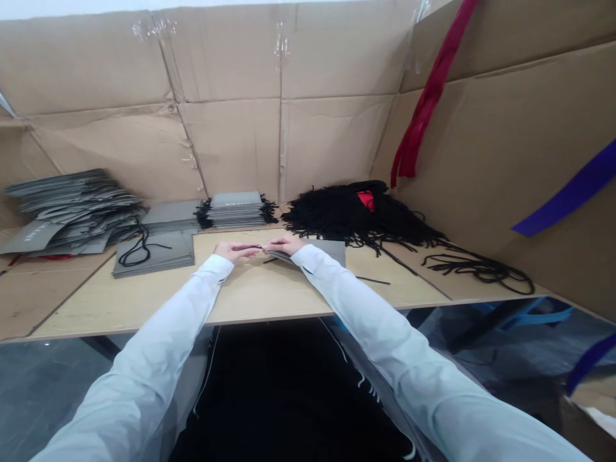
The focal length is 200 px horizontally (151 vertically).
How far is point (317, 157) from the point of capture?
2.409 ft

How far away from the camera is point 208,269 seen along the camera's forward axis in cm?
33.3

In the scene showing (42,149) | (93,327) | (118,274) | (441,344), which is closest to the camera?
(93,327)

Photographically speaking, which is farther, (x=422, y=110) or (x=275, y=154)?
(x=275, y=154)

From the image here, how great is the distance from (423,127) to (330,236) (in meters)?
0.405

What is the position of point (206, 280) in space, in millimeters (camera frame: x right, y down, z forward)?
(-173, 115, 320)

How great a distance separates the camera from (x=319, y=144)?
0.710 metres

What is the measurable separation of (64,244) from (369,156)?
38.65 inches

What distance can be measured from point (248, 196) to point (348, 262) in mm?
471

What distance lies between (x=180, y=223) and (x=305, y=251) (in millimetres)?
411

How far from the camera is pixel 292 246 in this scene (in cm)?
39.8

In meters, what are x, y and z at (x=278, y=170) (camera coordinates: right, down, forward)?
(-0.106, -0.286, 0.721)

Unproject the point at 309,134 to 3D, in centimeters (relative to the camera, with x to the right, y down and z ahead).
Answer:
(-0.1, -41.6, 68.0)

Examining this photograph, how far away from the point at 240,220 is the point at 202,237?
0.465 ft

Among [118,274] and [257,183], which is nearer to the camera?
[118,274]

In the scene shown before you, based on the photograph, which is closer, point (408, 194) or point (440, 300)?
point (440, 300)

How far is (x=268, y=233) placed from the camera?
0.599 m

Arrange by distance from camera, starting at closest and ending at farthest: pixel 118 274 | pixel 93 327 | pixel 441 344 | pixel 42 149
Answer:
pixel 93 327, pixel 118 274, pixel 42 149, pixel 441 344

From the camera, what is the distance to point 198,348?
1.571 ft

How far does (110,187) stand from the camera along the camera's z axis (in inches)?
20.06

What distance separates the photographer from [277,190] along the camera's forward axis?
2.539 feet

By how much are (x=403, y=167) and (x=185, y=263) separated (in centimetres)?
67.2

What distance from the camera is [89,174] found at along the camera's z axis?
42.4 centimetres
